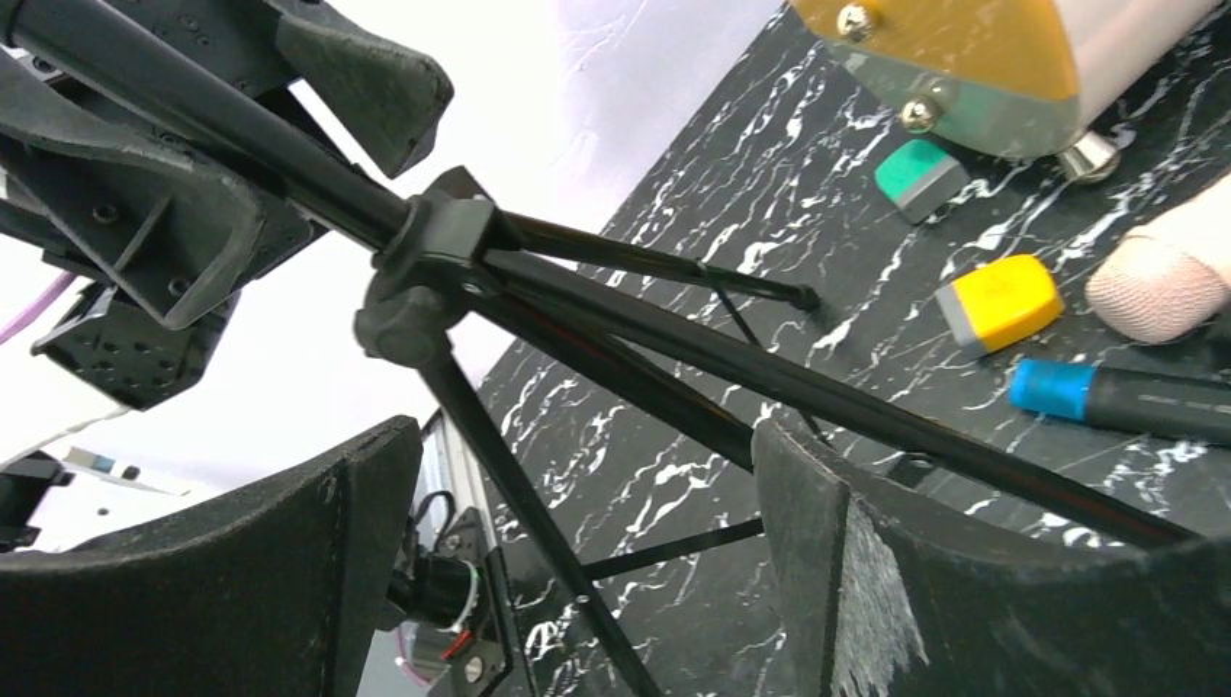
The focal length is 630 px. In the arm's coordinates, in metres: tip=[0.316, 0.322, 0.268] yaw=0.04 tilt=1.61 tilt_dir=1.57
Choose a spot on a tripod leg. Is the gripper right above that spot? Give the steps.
Tripod leg: pixel (485, 446)
Spot straight below the gripper: (991, 661)
Offset right in the picture ≈ -0.074 m
Offset up in the picture ≈ 0.044 m
Picture right, in the arm's axes = (cos(yaw), sin(yaw)) = (cos(0.04), sin(0.04)) = (0.999, 0.040)
Picture up, in the arm's axes = (-sin(yaw), cos(yaw)) = (-0.040, 0.999)
Move = offset right × picture right + offset up × picture up = -0.074 × (0.999, 0.040) + 0.044 × (-0.040, 0.999) = (-0.076, 0.041) m
Target = tip + move = (0.316, 0.322) + (-0.076, 0.041) = (0.240, 0.363) m
Distance to move = √((-0.076)² + 0.041²) = 0.086 m
Lined up (within 0.02 m)? 0.086 ≥ 0.02, so no
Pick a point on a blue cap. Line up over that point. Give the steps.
Blue cap: pixel (1048, 388)
Spot straight below the gripper: (991, 661)
Offset right in the picture ≈ 0.078 m
Offset up in the picture ≈ 0.100 m
Picture right, in the arm's axes = (cos(yaw), sin(yaw)) = (cos(0.04), sin(0.04)) = (0.999, 0.040)
Picture up, in the arm's axes = (-sin(yaw), cos(yaw)) = (-0.040, 0.999)
Move = offset right × picture right + offset up × picture up = 0.078 × (0.999, 0.040) + 0.100 × (-0.040, 0.999) = (0.074, 0.103) m
Target = tip + move = (0.316, 0.322) + (0.074, 0.103) = (0.390, 0.425) m
Distance to move = √(0.074² + 0.103²) = 0.127 m
Lined up to begin with (within 0.02 m)? 0.127 ≥ 0.02, so no
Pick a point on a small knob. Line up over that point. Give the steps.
Small knob: pixel (852, 32)
Spot straight below the gripper: (991, 661)
Offset right in the picture ≈ 0.097 m, after correcting for the viewing angle (in raw pixels, the point is left of the landing spot)
Offset up in the picture ≈ 0.267 m
Picture right, in the arm's axes = (cos(yaw), sin(yaw)) = (cos(0.04), sin(0.04)) = (0.999, 0.040)
Picture up, in the arm's axes = (-sin(yaw), cos(yaw)) = (-0.040, 0.999)
Move = offset right × picture right + offset up × picture up = 0.097 × (0.999, 0.040) + 0.267 × (-0.040, 0.999) = (0.086, 0.271) m
Target = tip + move = (0.316, 0.322) + (0.086, 0.271) = (0.402, 0.593) m
Distance to move = √(0.086² + 0.271²) = 0.284 m
Lined up to begin with (within 0.02 m)? 0.284 ≥ 0.02, so no
